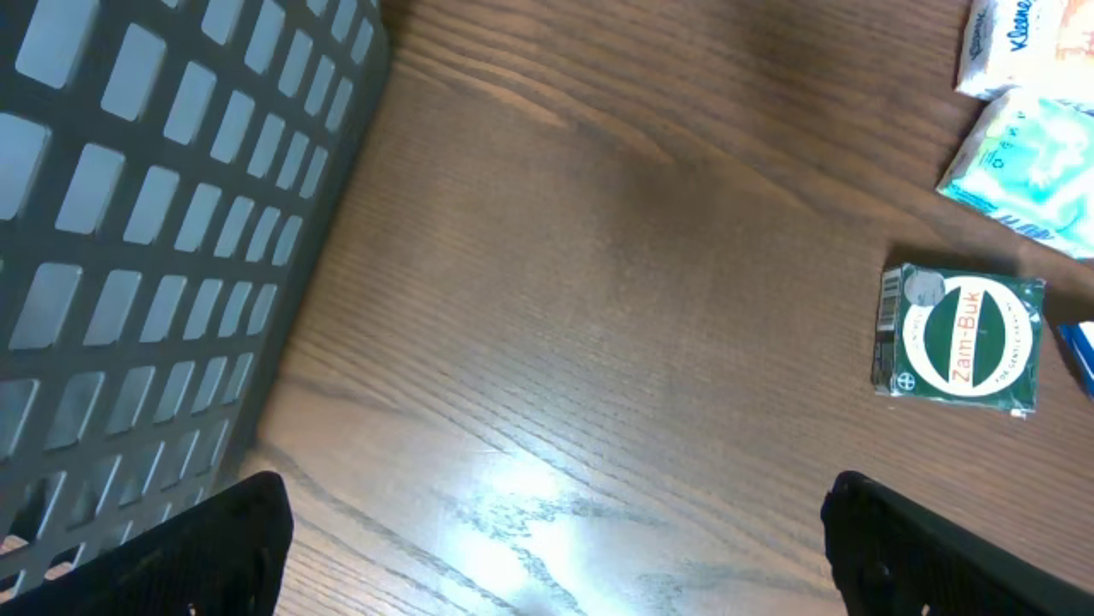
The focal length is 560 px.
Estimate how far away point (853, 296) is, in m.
0.286
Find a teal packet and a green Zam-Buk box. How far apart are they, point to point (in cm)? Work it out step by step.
Teal packet: pixel (1019, 173), depth ≈ 25.2 cm
Green Zam-Buk box: pixel (959, 317), depth ≈ 25.6 cm
Difference across the image ≈ 7.1 cm
Depth difference = 25.6 − 25.2 = 0.4 cm
Distance = √(difference across the image² + depth difference²) = √(7.1² + 0.4²) = 7.1 cm
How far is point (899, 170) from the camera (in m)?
0.286
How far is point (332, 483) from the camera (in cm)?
31.8
